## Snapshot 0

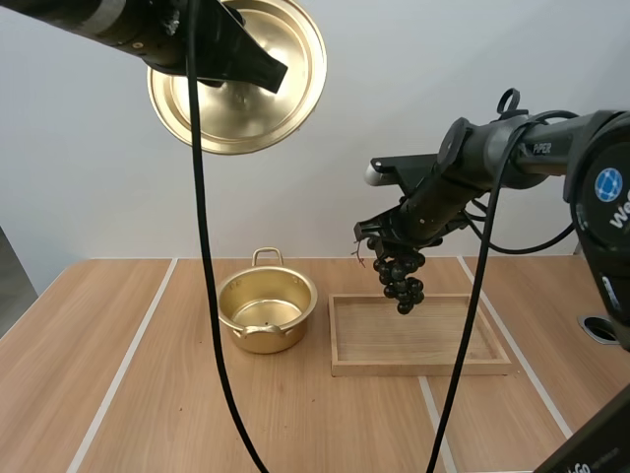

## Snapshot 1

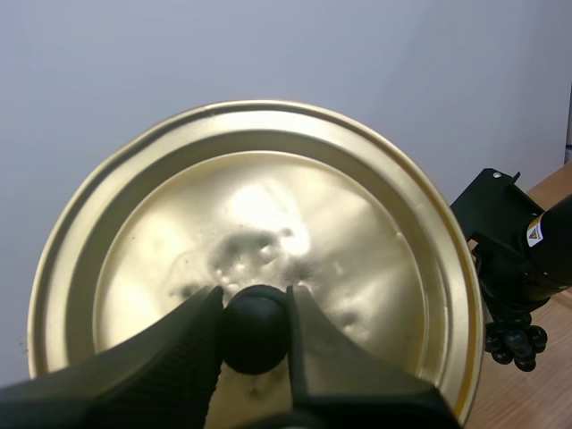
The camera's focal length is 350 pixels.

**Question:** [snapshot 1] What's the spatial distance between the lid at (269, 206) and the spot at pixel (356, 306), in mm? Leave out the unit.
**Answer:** 57

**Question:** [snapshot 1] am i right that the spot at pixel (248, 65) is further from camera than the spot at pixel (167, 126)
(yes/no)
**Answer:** yes

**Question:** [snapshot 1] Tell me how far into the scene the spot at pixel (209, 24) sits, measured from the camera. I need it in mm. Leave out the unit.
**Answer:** 332

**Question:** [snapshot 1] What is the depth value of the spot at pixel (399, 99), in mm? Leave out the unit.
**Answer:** 470

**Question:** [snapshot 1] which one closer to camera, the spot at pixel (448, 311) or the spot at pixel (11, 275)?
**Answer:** spot at pixel (448, 311)

